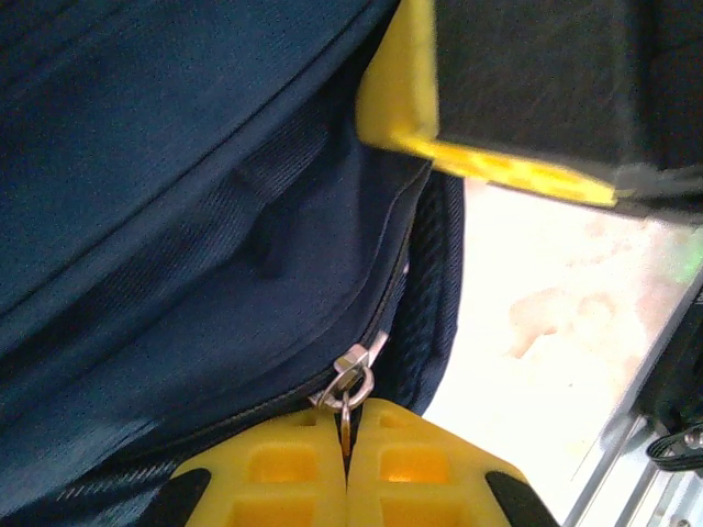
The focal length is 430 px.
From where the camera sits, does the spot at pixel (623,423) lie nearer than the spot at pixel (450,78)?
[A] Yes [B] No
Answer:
B
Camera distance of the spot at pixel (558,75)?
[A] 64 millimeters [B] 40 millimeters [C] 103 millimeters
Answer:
A
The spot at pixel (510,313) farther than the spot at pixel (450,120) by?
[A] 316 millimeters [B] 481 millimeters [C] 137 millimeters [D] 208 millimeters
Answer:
C
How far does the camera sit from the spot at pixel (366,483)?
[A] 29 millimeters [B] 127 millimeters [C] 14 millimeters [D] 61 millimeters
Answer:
D
